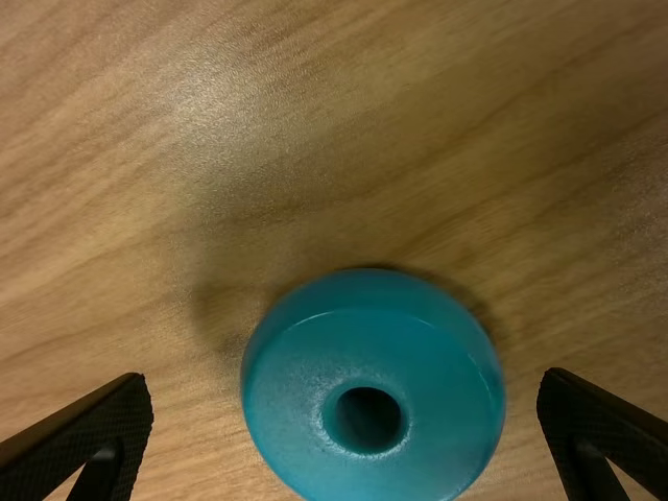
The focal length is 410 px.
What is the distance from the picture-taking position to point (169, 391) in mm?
118

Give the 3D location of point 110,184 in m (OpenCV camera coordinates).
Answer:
(-0.057, -0.016, 0.101)

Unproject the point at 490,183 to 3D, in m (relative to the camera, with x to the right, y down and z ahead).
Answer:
(0.033, -0.014, 0.089)

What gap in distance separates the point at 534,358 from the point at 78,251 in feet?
0.40

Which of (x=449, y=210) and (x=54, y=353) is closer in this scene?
(x=449, y=210)

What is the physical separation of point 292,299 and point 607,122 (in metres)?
0.08

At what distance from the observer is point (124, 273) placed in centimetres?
10.8

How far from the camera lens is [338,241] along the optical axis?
98 mm

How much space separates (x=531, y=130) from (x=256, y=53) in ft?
0.20

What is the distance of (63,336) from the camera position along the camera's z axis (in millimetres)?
117

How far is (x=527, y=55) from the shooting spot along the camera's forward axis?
0.266 ft

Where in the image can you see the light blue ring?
(374, 390)

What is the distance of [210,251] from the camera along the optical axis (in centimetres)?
10.3

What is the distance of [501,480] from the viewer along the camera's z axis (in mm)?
112

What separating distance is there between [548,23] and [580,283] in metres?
0.06

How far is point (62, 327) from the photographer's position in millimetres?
116
